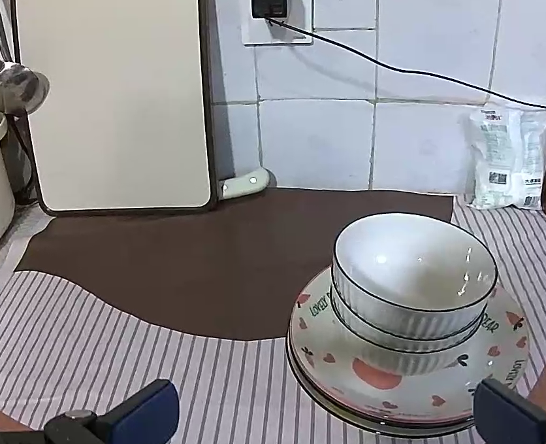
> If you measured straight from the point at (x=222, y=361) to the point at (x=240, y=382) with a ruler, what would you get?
3.2 cm
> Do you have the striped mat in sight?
yep
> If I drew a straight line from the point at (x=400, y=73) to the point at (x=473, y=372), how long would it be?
38.2 cm
